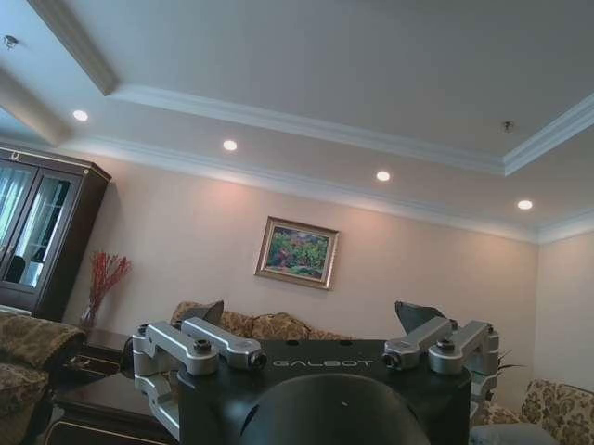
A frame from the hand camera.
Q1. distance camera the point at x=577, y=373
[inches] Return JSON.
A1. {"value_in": 118.2}

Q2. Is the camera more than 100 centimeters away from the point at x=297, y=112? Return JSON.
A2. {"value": true}

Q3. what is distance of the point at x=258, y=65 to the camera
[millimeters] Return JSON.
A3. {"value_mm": 2423}

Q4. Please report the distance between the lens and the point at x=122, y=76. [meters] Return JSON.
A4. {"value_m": 2.895}

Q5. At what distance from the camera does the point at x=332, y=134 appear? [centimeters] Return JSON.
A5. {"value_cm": 295.9}

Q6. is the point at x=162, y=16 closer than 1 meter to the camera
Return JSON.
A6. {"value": false}

